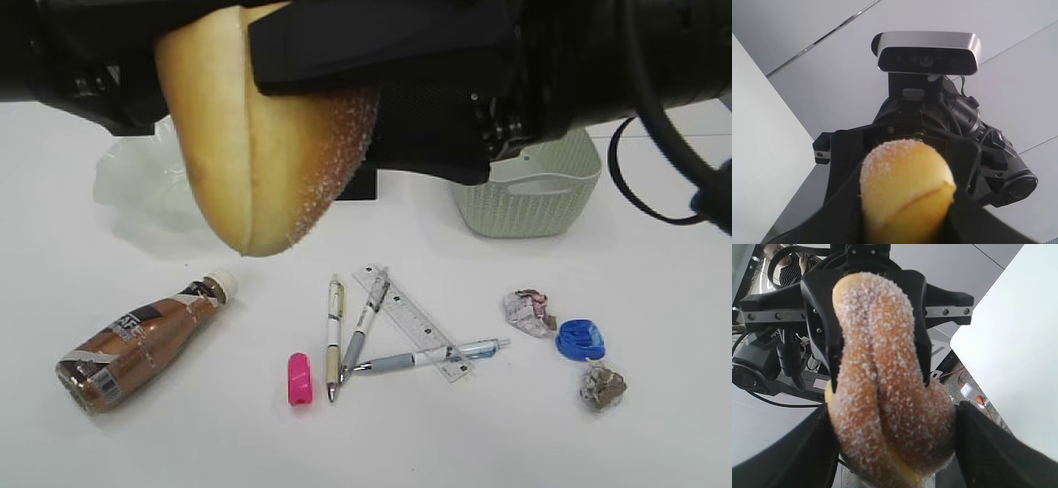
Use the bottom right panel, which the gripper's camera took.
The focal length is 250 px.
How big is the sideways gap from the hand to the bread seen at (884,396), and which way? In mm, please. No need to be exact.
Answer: Estimate: 3 mm to the left.
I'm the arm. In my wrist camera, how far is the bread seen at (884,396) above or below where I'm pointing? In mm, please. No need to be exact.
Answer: Moving 28 mm up aligns it.
